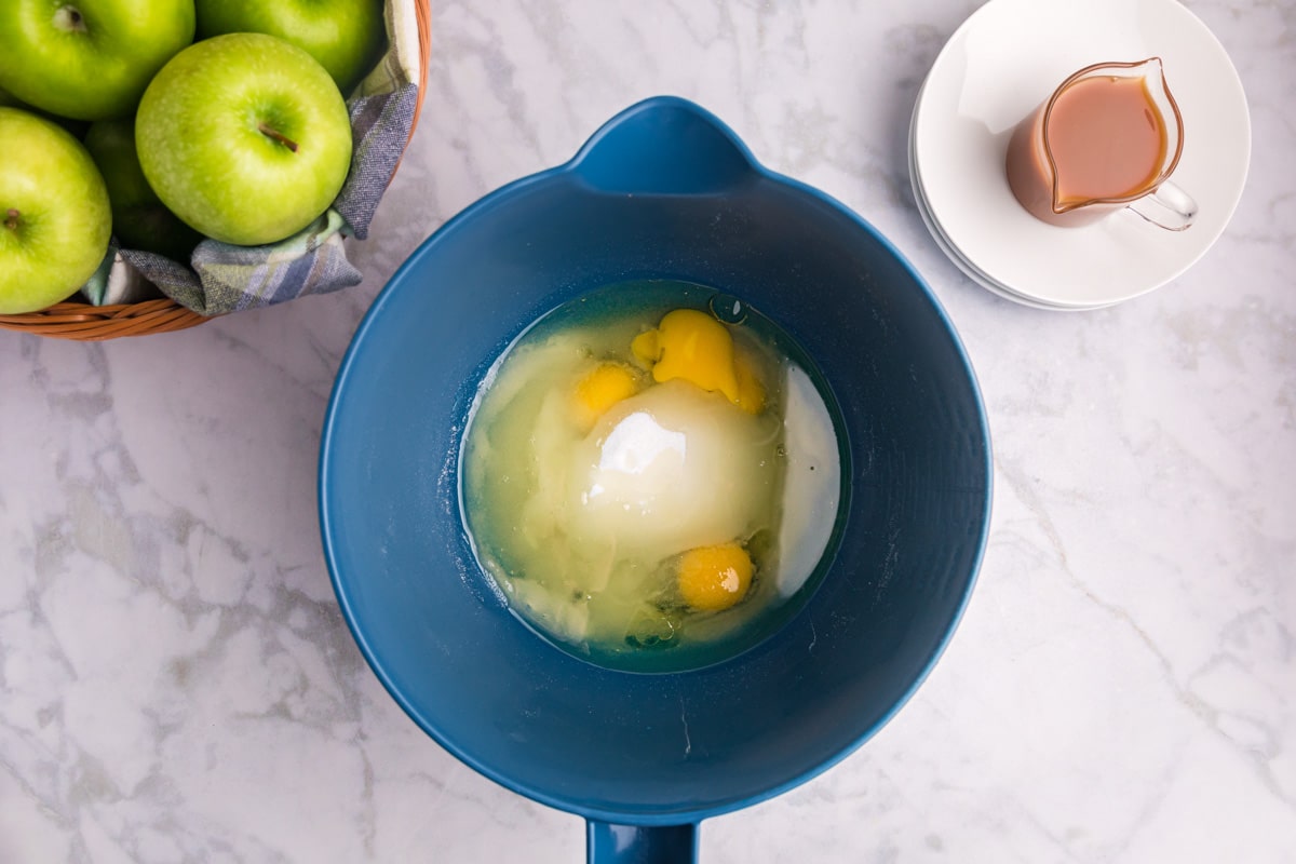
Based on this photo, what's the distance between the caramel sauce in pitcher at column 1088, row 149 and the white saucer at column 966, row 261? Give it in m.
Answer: It comes to 0.071 m.
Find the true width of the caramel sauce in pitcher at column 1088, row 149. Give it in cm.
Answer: The caramel sauce in pitcher at column 1088, row 149: about 5.4 cm.
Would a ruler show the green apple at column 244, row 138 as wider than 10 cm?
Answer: no
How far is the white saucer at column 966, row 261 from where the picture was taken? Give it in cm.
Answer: Its depth is about 54.6 cm.
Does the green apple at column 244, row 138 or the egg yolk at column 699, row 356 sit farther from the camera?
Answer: That's the egg yolk.
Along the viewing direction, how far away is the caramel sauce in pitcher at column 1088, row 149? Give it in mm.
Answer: Roughly 538 mm from the viewpoint.
